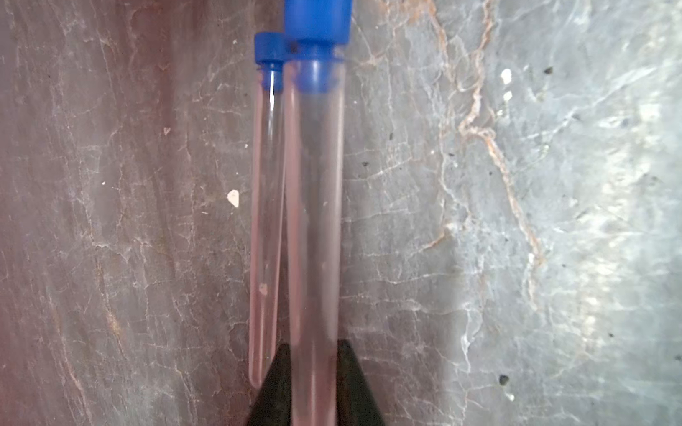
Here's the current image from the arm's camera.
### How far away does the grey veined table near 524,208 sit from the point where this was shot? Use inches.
4.1 in

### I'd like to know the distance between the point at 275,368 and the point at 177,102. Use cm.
14.3 cm

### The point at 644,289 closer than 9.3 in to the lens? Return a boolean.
True

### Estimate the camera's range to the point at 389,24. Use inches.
4.2 in

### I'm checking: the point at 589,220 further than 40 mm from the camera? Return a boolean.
True

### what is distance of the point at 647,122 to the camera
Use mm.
89 mm

